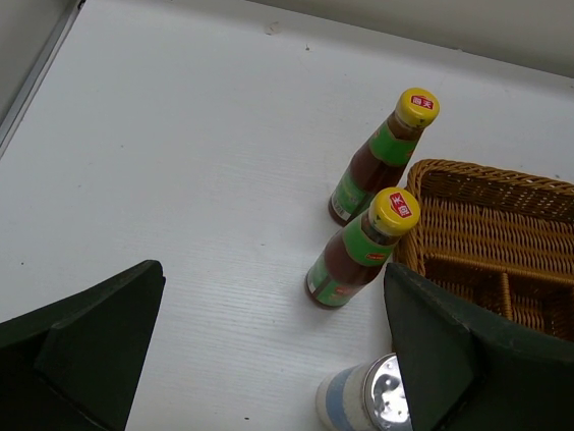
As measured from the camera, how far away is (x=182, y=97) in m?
0.521

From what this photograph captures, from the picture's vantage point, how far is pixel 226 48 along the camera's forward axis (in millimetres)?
572

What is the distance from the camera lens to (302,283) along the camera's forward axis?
43.4 cm

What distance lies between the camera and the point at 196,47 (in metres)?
0.564

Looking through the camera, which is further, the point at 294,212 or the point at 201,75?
the point at 201,75

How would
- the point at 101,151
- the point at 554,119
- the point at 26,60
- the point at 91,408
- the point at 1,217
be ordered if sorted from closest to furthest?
the point at 91,408, the point at 1,217, the point at 101,151, the point at 26,60, the point at 554,119

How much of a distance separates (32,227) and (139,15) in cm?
34.2

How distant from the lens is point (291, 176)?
19.43 inches

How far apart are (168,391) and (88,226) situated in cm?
19.2

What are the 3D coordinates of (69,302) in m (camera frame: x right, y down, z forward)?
(-0.056, 0.022, 0.101)

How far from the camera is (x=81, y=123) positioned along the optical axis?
0.479 meters

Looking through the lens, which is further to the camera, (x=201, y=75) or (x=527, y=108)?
(x=527, y=108)

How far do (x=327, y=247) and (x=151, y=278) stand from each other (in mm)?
237

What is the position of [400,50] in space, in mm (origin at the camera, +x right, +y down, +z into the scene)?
(178, -259, 631)

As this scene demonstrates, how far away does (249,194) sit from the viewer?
0.473 m

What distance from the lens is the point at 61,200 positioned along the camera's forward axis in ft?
1.416

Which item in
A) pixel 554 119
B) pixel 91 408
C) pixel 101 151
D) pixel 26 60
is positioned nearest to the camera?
pixel 91 408

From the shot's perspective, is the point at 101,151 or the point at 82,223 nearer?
the point at 82,223

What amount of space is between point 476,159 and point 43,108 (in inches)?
22.32

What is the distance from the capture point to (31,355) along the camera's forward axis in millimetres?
75

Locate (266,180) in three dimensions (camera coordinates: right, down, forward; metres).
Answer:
(-0.025, -0.042, 0.485)

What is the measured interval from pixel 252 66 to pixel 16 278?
1.279ft

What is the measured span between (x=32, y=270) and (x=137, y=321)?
33.9 centimetres
